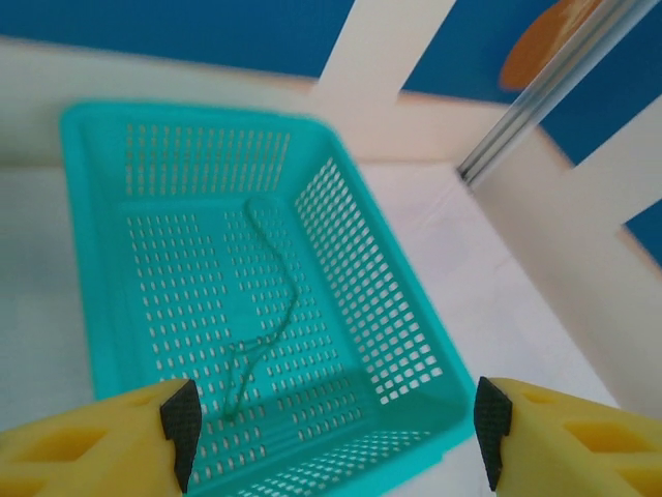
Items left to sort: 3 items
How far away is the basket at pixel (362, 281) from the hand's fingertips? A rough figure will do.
Approximately 32 cm.
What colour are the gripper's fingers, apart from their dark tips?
The gripper's fingers are yellow.
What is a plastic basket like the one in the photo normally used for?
It is normally used for holding, storing or carrying things.
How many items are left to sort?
3 items
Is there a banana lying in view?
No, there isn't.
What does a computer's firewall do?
A firewall monitors network traffic and blocks connections that aren't allowed.
